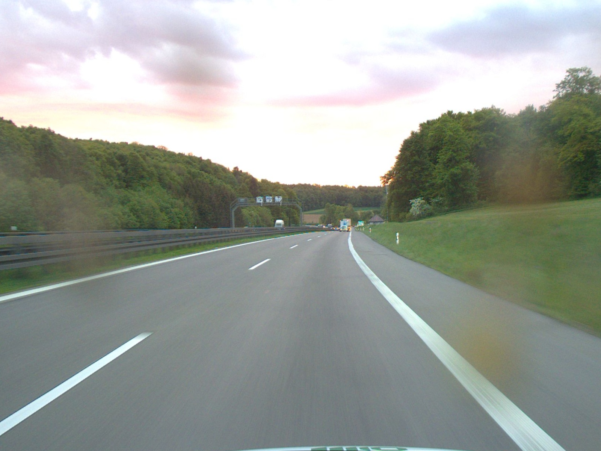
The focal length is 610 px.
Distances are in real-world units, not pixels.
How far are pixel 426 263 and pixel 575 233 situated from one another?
6.97m

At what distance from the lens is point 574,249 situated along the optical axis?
655 inches

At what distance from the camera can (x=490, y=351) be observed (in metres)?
7.50

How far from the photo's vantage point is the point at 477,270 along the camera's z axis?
17625 millimetres

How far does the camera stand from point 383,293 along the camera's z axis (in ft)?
45.6

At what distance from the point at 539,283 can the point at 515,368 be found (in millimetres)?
6420

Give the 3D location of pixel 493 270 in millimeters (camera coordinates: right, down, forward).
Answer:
(5472, 1219, 16985)

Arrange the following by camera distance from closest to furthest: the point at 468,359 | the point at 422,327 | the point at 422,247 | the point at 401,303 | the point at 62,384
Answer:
the point at 62,384, the point at 468,359, the point at 422,327, the point at 401,303, the point at 422,247

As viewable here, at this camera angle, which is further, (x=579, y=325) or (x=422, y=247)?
(x=422, y=247)

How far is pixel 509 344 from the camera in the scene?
795 centimetres

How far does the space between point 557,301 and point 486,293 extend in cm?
274

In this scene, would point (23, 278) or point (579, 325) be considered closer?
point (579, 325)

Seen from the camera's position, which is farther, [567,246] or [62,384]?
[567,246]

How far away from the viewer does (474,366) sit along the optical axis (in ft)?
21.9

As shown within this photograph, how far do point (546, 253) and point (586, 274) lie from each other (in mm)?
3444

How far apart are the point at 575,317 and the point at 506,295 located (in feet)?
10.2

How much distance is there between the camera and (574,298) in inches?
446

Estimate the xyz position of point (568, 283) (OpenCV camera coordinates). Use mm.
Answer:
(5508, 1135, 12232)

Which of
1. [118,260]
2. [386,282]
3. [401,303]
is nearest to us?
[401,303]

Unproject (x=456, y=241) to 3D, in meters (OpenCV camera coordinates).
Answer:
(7.54, 0.71, 29.00)

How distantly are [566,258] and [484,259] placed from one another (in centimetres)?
413

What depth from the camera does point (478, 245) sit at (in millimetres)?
25214

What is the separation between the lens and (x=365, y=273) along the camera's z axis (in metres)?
19.5
